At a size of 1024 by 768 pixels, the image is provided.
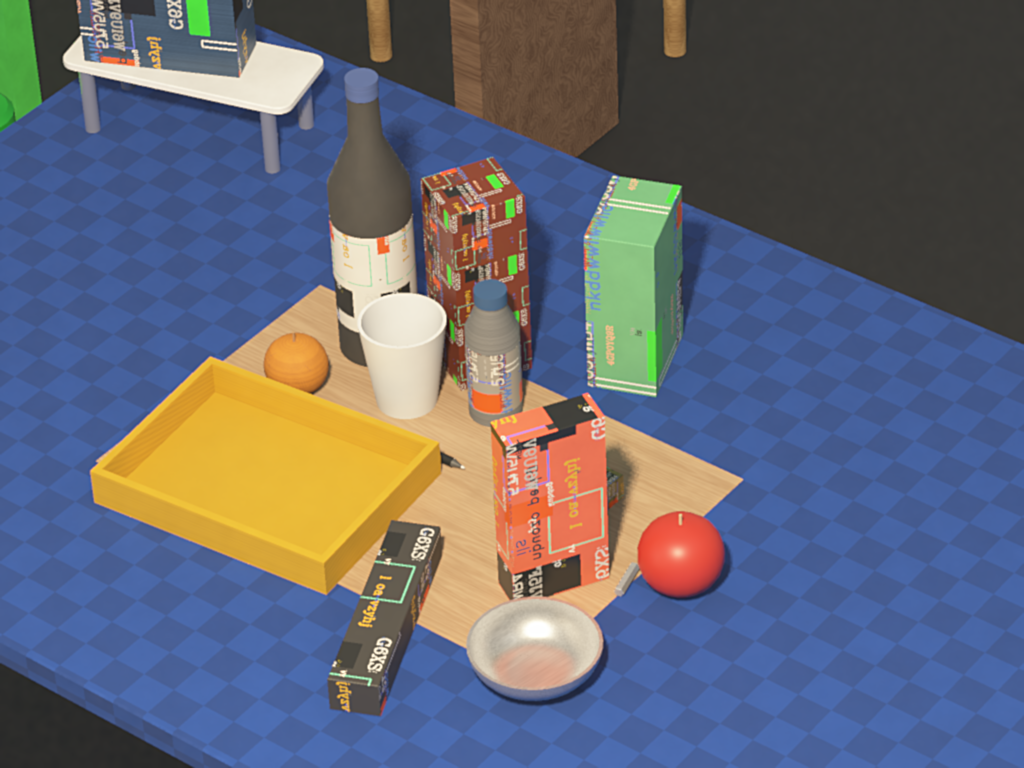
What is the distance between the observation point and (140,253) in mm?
3880

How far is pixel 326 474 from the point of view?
361.0cm

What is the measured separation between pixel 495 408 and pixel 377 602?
0.290m

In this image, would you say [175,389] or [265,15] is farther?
[265,15]

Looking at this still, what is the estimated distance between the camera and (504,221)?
3.603 metres

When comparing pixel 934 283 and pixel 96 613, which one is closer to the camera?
pixel 96 613

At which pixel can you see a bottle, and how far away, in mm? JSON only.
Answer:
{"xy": [368, 215], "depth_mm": 3619}

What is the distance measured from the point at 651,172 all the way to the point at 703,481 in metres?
1.436

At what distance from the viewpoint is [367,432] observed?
362.1 cm

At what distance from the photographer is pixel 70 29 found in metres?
5.272

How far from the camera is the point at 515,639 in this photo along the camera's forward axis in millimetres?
3425

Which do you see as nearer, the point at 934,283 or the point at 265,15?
the point at 934,283

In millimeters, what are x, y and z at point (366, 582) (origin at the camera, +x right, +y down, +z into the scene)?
(-125, 170, 3447)

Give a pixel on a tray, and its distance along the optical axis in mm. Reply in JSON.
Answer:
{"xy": [267, 474], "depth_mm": 3613}

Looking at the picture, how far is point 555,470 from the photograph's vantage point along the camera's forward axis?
3.391m

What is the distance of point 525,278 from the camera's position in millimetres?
3653

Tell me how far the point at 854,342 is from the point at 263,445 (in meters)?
0.559

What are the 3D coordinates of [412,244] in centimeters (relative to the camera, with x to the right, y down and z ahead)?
(-9.1, -12.8, 367.5)

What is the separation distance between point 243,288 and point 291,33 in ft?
4.797
